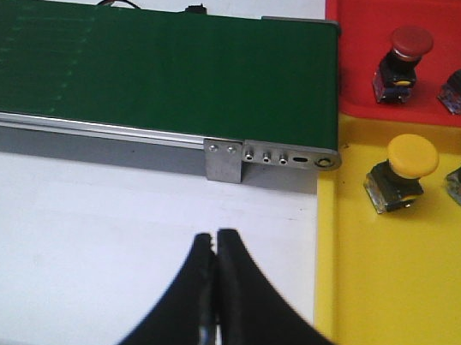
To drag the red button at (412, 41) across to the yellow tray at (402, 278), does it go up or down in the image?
down
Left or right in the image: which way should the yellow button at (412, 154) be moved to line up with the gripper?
left
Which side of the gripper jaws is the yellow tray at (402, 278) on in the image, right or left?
right
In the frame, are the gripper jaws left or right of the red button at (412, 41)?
left
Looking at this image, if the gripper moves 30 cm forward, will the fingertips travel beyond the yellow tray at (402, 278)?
yes
